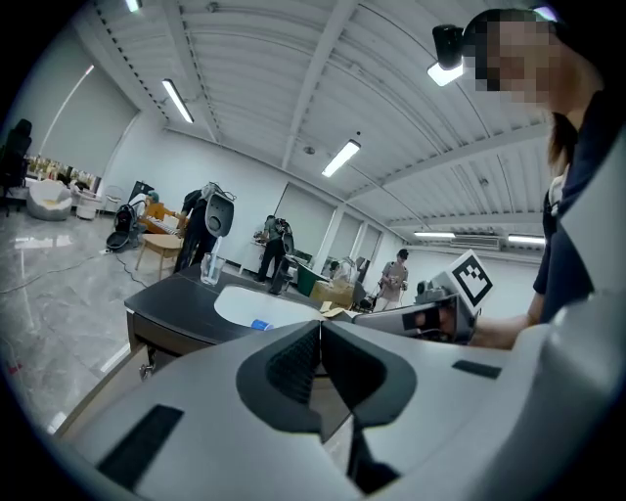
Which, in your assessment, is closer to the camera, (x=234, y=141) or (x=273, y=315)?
(x=273, y=315)

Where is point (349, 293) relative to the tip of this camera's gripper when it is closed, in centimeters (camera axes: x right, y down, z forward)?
(74.0, 87.3, 294.5)

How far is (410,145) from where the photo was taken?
5.330 feet

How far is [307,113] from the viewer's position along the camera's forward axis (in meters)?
1.757

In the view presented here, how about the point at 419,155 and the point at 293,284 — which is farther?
the point at 293,284

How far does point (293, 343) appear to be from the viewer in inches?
3.09

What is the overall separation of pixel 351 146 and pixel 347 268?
2.581 m

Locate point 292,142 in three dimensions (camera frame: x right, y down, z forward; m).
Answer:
(-0.398, -1.966, 2.333)

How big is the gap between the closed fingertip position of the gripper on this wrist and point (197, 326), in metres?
0.321

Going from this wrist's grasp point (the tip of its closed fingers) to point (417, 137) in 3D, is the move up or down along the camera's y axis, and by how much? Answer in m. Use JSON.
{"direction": "up", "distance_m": 1.551}

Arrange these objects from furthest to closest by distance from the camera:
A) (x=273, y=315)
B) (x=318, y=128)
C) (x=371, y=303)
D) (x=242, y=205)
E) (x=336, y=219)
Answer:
(x=336, y=219) > (x=242, y=205) > (x=371, y=303) > (x=318, y=128) > (x=273, y=315)

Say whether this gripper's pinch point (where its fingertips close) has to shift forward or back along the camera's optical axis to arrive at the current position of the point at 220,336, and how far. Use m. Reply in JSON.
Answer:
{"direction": "forward", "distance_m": 0.153}

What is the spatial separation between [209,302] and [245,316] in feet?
0.403

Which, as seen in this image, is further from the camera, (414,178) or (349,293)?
(349,293)

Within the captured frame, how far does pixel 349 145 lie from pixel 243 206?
2847 millimetres

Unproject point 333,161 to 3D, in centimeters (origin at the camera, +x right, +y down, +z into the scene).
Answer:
(31.2, -150.6, 229.5)

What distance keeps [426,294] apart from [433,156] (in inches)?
99.15

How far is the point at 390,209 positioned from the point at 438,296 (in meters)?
4.272

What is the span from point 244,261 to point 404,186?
372.3 centimetres

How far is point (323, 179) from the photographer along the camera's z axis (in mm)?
3670

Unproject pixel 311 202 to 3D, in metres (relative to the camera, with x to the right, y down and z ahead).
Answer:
(-0.092, -1.365, 4.083)

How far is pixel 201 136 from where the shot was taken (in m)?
2.683

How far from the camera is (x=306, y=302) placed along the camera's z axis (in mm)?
742

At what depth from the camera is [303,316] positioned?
23.01 inches

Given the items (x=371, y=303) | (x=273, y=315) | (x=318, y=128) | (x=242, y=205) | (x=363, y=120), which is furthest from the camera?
(x=242, y=205)

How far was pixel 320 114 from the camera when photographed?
1.719 meters

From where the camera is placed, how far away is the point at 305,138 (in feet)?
7.631
